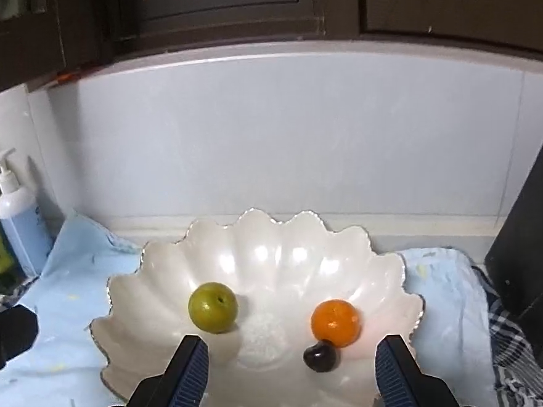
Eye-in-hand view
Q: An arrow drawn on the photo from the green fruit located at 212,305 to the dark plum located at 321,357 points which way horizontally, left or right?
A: Right
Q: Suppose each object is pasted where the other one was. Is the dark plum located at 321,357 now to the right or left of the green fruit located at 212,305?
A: Left
